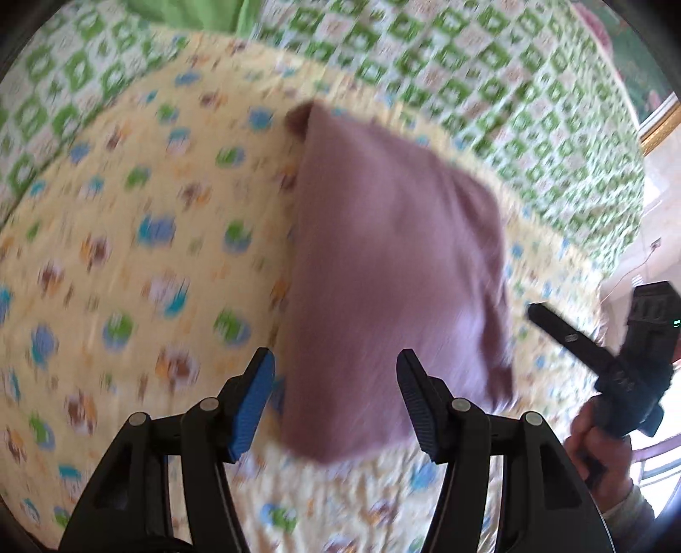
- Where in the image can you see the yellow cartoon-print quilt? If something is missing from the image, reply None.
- (x=128, y=255)
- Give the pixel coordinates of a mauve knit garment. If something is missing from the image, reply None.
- (x=382, y=263)
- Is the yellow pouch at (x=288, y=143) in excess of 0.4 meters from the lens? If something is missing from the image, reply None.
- None
